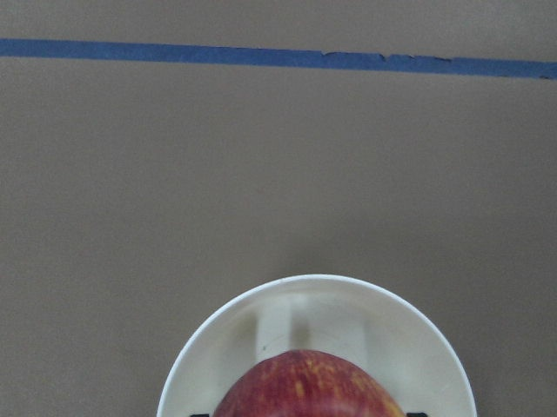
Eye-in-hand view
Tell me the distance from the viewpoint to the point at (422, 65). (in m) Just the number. 0.214
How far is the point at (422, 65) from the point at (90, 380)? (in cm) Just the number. 23.2
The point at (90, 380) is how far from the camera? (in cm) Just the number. 19.5
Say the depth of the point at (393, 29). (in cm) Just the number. 21.6
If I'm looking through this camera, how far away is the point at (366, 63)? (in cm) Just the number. 21.3
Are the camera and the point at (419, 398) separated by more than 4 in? yep
